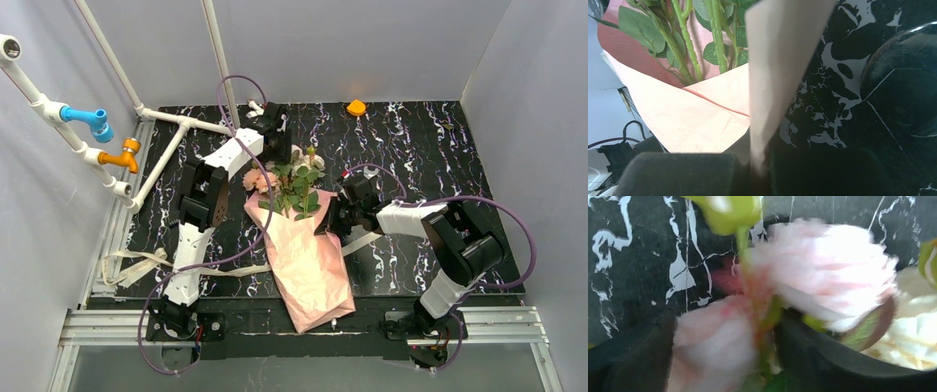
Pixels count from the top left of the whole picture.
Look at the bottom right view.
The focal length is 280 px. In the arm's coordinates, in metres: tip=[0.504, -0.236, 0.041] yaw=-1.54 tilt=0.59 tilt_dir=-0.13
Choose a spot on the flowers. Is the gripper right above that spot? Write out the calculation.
Flowers: pixel (820, 273)
Going straight down, the gripper lands at: (724, 311)
Gap right in the picture ≈ 0.039 m
Gap up in the picture ≈ 0.029 m
Picture right, in the arm's axes = (cos(yaw), sin(yaw)) = (cos(-1.54), sin(-1.54)) = (0.031, -1.000)
Picture up, in the arm's axes = (-sin(yaw), cos(yaw)) = (1.000, 0.031)
Move = gap right × picture right + gap up × picture up = 0.039 × (0.031, -1.000) + 0.029 × (1.000, 0.031) = (0.030, -0.038) m
New position = tip + move = (0.504, -0.236) + (0.030, -0.038) = (0.534, -0.274) m
Distance to move = √(0.030² + (-0.038)²) = 0.048 m
Lined up (within 0.02 m)? 0.048 ≥ 0.02, so no
